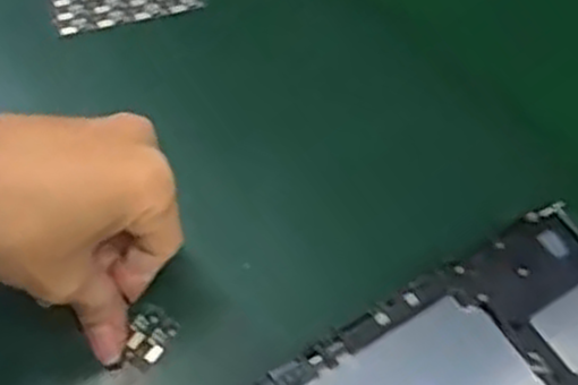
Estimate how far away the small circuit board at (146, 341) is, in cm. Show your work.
Opposite edges: (149, 304), (121, 370)
True size ~ 3.1 cm
Apparent size = sqrt((149 - 121)**2 + (370 - 304)**2) = 72 px
Focal length ~ 900 px
Depth = focal length * true size / apparent size = 900 * 3.1 / 72 = 38.8 cm
